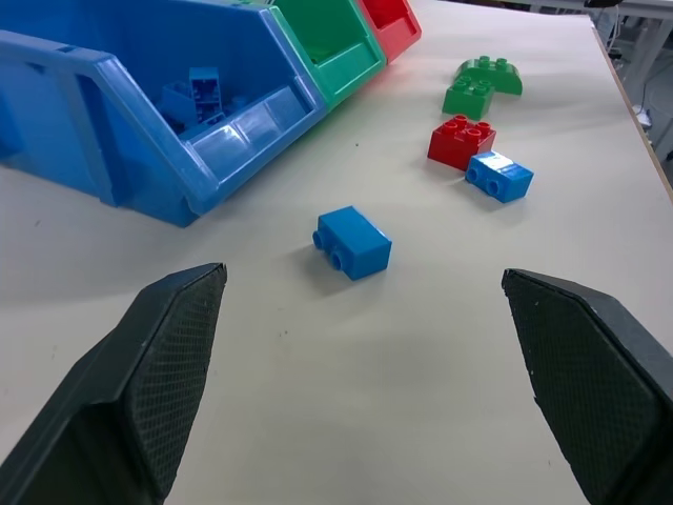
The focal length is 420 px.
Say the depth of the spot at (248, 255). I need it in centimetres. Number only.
19.2
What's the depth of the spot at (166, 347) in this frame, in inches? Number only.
2.7
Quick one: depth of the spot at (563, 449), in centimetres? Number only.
7.6
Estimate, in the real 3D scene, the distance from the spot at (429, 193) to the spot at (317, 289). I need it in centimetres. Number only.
10.7
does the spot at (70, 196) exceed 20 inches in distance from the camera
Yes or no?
no
